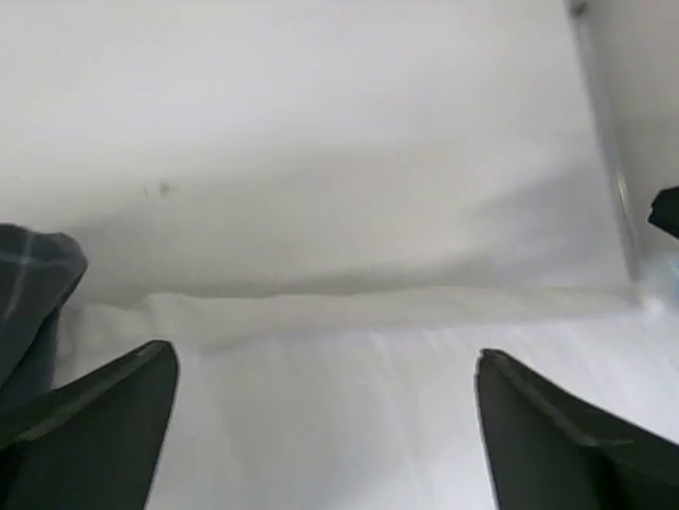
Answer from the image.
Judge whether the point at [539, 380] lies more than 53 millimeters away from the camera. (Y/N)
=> Y
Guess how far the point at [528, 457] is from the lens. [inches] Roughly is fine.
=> 4 inches
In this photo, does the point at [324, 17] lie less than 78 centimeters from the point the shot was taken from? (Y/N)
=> Y
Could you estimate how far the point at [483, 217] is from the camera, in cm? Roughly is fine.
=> 59 centimeters
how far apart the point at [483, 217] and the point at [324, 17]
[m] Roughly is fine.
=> 0.24 meters
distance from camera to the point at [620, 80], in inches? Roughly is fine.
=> 30 inches
